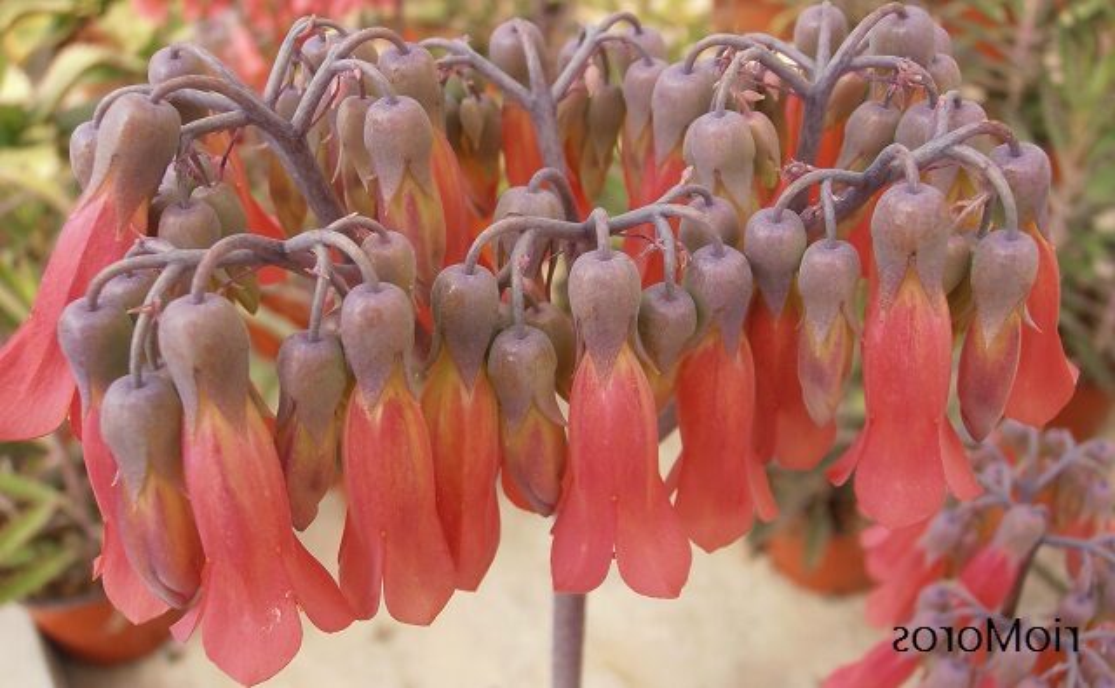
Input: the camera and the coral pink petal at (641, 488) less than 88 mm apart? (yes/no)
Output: no
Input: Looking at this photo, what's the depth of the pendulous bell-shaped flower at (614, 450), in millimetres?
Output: 188
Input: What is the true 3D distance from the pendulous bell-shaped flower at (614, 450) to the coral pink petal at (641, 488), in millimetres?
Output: 5
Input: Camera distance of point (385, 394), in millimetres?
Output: 182
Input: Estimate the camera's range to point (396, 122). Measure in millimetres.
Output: 188
